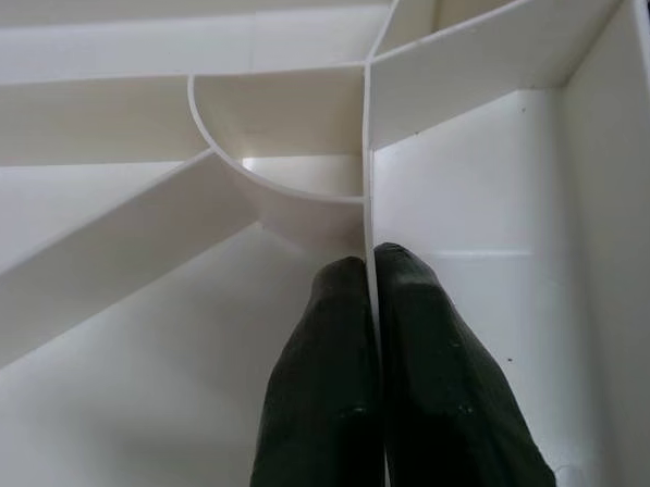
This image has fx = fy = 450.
Q: How far from the camera would you say the spot at (x=240, y=139) is?
A: The spot at (x=240, y=139) sits about 122 mm away.
Q: closer one? the spot at (x=401, y=264) / the spot at (x=603, y=37)
A: That would be the spot at (x=401, y=264).
Q: From where this photo was taken, how far away is the spot at (x=566, y=30)?
A: Approximately 100 mm.
Q: What's the length of the vector from the spot at (x=401, y=264) to the spot at (x=225, y=219)?
A: Looks like 60 mm.
Q: Does the spot at (x=318, y=290) appear closer to the camera than the spot at (x=225, y=219) in this picture? Return a boolean.
A: True
Q: Depth to the spot at (x=20, y=165), please.
A: It's 156 mm away.
